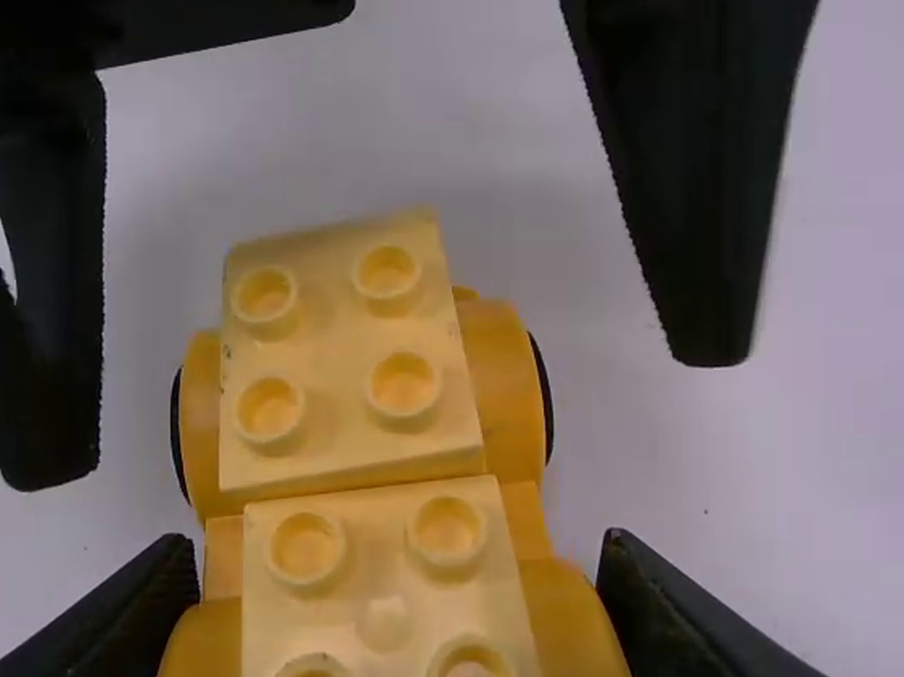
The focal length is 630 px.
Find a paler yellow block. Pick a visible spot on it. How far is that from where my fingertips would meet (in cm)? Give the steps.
Where the fingertips would meet: pixel (395, 569), depth ≈ 9.5 cm
Paler yellow block: pixel (383, 600), depth ≈ 7.1 cm
Forward = object depth - fingertip depth = 7.1 - 9.5 = -2.4 cm
Right of the fingertips ≈ -0.2 cm
Down from the fingertips ≈ -0.5 cm
Straight-line distance = sqrt(forward^2 + right^2 + down^2) = sqrt((-2.4)^2 + (-0.2)^2 + (-0.5)^2) = 2.5 cm
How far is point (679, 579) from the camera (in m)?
0.07
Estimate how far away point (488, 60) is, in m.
0.20
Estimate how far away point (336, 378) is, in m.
0.09
